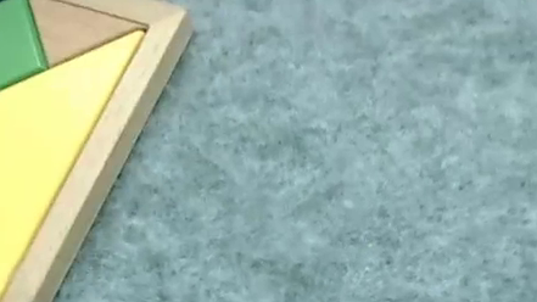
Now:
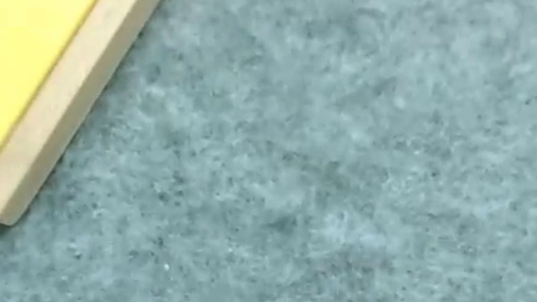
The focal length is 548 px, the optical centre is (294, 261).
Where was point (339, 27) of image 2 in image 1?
[288, 147]
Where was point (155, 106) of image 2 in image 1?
[136, 236]
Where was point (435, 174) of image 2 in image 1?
[389, 262]
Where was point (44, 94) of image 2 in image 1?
[39, 239]
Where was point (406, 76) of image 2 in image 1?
[351, 180]
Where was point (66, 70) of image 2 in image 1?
[57, 216]
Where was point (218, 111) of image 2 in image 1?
[191, 232]
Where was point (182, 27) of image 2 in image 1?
[154, 165]
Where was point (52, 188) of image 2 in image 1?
out of view
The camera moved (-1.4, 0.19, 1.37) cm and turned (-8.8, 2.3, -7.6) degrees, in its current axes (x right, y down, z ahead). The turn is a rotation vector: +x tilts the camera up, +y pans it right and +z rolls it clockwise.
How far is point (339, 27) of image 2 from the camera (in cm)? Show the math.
In image 1: (288, 147)
Lens distortion: small
With the camera's turn undone = (288, 147) rotated by (8.8, -2.3, 7.6) degrees = (287, 54)
Parallax in x = 287 - 339 = -52 px
Pixels from centre = 287 - 294 = -7 px
Depth = (focal length × move right - pixels from centre × move ahead) / parallax = (548 × (-1.4) - (-7) × 1.37) / (-52) = (-767.2 - (-9.59)) / (-52) = -757.61 / (-52) = 14.6 cm
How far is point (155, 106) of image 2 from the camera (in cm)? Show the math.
In image 1: (136, 236)
Lens distortion: small
With the camera's turn undone = (136, 236) rotated by (8.8, -2.3, 7.6) degrees = (119, 127)
Parallax in x = 119 - 155 = -36 px
Pixels from centre = 119 - 294 = -175 px
Depth = (focal length × move right - pixels from centre × move ahead) / parallax = (548 × (-1.4) - (-175) × 1.37) / (-36) = (-767.2 - (-239.75)) / (-36) = -527.45 / (-36) = 14.7 cm
